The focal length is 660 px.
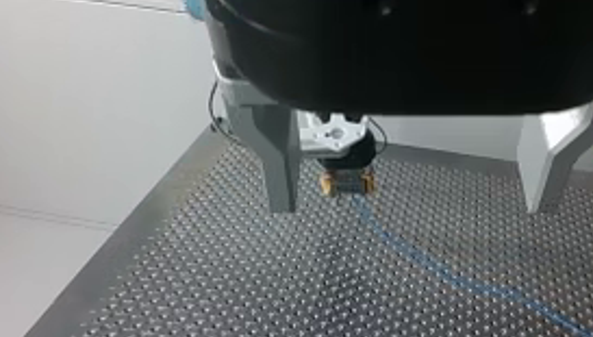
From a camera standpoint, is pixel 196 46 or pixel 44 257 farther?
pixel 44 257

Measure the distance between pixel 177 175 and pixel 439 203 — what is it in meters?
0.388

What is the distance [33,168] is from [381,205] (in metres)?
1.387

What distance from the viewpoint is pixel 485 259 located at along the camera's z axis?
32.89 inches

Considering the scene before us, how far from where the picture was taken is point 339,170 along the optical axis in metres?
0.795

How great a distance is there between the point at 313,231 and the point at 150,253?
0.207 meters

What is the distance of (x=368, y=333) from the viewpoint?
71.9cm

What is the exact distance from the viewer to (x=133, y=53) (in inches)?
67.33

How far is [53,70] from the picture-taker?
180.7 centimetres

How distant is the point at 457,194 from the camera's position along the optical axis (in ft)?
3.196

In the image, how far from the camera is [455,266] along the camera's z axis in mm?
822

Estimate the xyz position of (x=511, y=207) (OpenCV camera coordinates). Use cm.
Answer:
(31.6, 5.8, 94.6)

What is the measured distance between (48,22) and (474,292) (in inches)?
53.71

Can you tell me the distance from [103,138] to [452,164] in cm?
114.6

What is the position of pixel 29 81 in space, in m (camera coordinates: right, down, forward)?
(-0.708, -0.232, 1.850)

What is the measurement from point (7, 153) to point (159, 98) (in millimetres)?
550

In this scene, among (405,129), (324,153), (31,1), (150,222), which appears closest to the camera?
(324,153)

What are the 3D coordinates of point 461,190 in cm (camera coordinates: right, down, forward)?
(25.0, 3.3, 98.3)

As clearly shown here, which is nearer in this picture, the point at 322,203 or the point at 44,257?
the point at 322,203

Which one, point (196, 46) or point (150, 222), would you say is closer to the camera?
point (150, 222)

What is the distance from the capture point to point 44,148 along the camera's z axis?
196.1 centimetres

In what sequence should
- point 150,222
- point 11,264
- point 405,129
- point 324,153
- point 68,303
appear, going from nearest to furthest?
point 324,153
point 68,303
point 150,222
point 405,129
point 11,264

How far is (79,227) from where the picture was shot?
2092 millimetres
